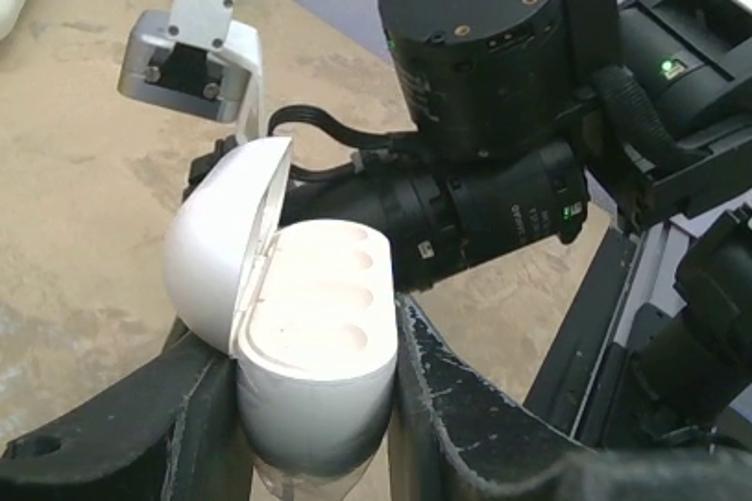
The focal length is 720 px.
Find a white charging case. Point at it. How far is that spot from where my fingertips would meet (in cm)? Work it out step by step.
Where the fingertips would meet: at (322, 311), depth ~ 14.8 cm
White charging case: at (296, 298), depth ~ 11.7 cm
Ahead = object depth - fingertip depth = 11.7 - 14.8 = -3.1 cm
Right of the fingertips ~ -0.3 cm
Down from the fingertips ~ -0.7 cm
Distance = sqrt(ahead**2 + right**2 + down**2) = sqrt((-3.1)**2 + (-0.3)**2 + (-0.7)**2) = 3.2 cm
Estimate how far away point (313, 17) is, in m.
0.808
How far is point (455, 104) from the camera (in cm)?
22.4
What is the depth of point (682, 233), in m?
0.755
